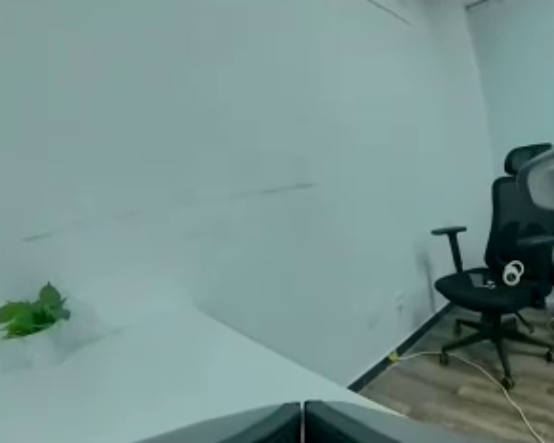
Compare the depth of the spot at pixel [120, 75] and the spot at pixel [360, 153]. Which is farther?

the spot at pixel [360, 153]

I'm trying to figure out how much farther back the spot at pixel [514, 411] is than the spot at pixel [50, 115]. Any idea (centimetres)? Roughly is fine.

19 cm

Is the spot at pixel [301, 379] further away from the camera than the spot at pixel [160, 21]?

no

Check: the spot at pixel [322, 356] nearer than 70 cm to camera?

no

I need the actual distance from the spot at pixel [120, 75] to the spot at pixel [50, 115], not the on-screen one. Use centimetres. Roughly is fine.

23 cm

How far is the spot at pixel [160, 21] to the spot at pixel [322, 356] (centimetres)? Roughly is fine.

142 cm

